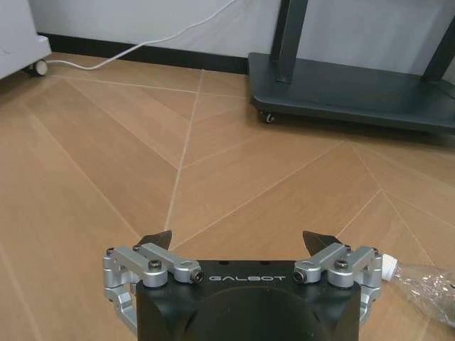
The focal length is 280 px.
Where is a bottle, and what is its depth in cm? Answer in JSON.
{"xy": [427, 285], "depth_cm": 35.5}
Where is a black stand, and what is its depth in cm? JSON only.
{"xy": [293, 85], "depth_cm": 72.8}
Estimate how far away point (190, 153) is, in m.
0.571
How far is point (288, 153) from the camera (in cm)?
61.2
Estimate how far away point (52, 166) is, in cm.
49.1
